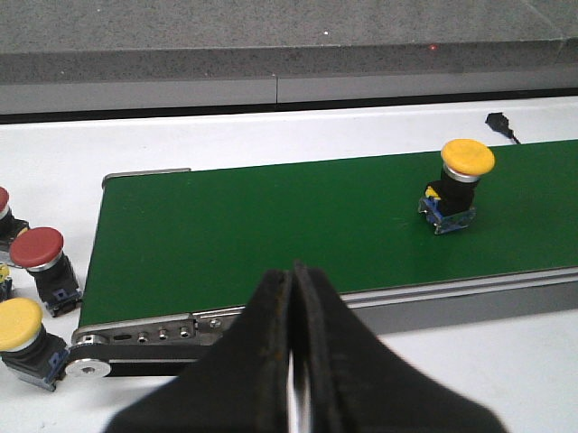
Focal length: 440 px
What's the minimum gripper opening that fits around the loose red button at (43, 262)?
1.5 inches

Let me know the depth of the loose red button at (43, 262).
13.3 inches

how far apart the white table at (226, 135) and the loose red button at (43, 262)
11.1 inches

Which has more distance from the camera: the white table at (226, 135) or the loose yellow button at (23, 338)?
the white table

